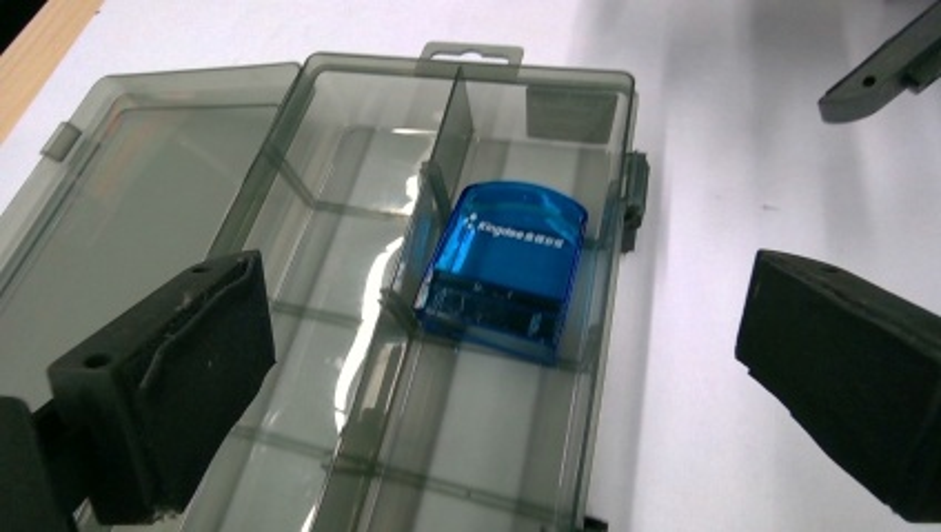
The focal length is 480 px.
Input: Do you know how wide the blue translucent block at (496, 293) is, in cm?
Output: About 4.7 centimeters
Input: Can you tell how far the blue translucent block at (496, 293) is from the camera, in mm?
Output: About 160 millimeters
